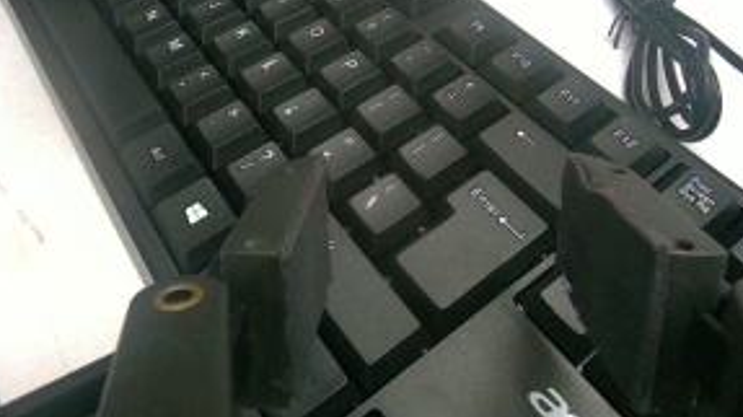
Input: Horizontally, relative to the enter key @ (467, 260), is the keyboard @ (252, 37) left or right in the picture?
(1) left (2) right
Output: (1)
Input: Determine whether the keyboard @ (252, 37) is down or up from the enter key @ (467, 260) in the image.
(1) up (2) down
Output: (1)
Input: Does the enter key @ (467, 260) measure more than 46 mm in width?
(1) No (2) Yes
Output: (1)
